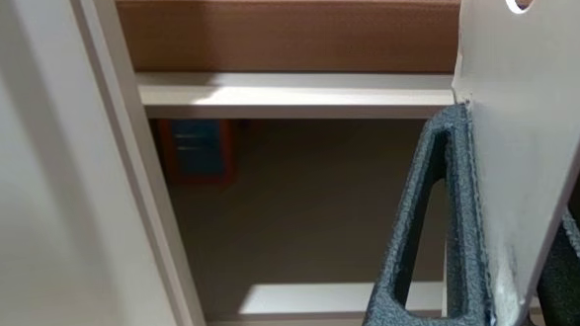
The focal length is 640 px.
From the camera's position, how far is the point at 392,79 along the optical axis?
0.701m

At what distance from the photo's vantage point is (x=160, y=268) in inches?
28.16

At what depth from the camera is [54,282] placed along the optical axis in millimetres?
730

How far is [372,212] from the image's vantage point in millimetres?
1048

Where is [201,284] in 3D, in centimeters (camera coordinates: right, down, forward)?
(-12.5, 17.8, 98.2)

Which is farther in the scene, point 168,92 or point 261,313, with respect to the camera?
point 261,313

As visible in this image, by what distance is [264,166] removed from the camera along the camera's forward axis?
115.0 centimetres

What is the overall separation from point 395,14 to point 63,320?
50.2 centimetres

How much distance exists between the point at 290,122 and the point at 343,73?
0.522m

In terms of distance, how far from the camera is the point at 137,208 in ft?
2.157

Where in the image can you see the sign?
(578, 20)

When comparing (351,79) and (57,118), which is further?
(351,79)

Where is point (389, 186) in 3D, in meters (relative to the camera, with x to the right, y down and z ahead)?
(0.173, 0.040, 1.087)

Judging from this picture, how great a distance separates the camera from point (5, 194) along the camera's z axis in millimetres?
650

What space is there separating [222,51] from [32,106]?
0.206 m

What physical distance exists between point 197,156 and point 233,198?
9.1 centimetres

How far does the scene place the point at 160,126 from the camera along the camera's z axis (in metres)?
1.065

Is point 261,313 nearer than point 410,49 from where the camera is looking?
No
